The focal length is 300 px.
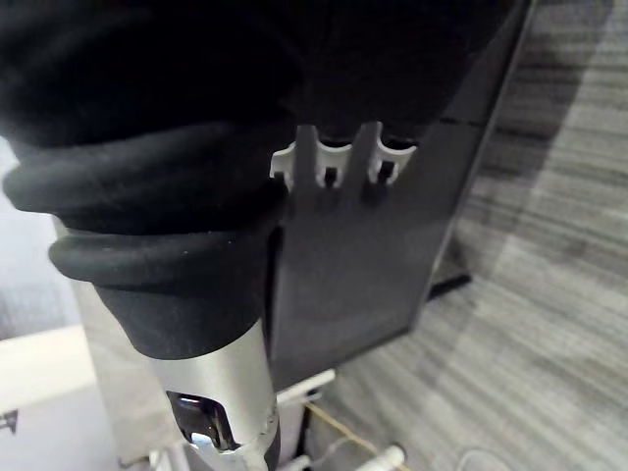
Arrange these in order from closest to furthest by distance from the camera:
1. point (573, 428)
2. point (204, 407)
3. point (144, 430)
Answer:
point (204, 407), point (144, 430), point (573, 428)

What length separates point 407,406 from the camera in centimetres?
90.6

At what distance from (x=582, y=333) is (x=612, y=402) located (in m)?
0.126

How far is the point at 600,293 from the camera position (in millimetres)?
484

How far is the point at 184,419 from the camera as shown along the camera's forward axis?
75 millimetres

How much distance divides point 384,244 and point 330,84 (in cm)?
36.7

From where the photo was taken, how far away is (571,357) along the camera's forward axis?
53.3 cm

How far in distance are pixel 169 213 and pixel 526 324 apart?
0.727 metres

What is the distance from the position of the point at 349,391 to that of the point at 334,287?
0.919 metres

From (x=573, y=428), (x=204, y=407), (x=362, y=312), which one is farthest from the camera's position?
(x=573, y=428)

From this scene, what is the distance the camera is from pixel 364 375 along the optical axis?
41.51 inches

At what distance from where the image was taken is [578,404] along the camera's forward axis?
21.08 inches

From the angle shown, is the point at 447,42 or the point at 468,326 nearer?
the point at 447,42

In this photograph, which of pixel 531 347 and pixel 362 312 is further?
pixel 531 347

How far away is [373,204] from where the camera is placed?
1.226 ft

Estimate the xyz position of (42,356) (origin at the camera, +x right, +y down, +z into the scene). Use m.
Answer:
(-0.292, 0.123, 0.322)

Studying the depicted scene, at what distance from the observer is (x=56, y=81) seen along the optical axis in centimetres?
3.7

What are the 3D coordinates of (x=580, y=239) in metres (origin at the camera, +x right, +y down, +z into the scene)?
(0.461, -0.009, 0.495)

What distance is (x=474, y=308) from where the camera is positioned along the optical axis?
0.673 meters

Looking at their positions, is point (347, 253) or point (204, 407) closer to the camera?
point (204, 407)

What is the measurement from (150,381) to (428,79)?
35.0 cm

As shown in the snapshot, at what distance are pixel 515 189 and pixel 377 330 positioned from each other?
37.4 centimetres

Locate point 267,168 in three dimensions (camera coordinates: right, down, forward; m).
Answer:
(-0.009, -0.017, 0.064)
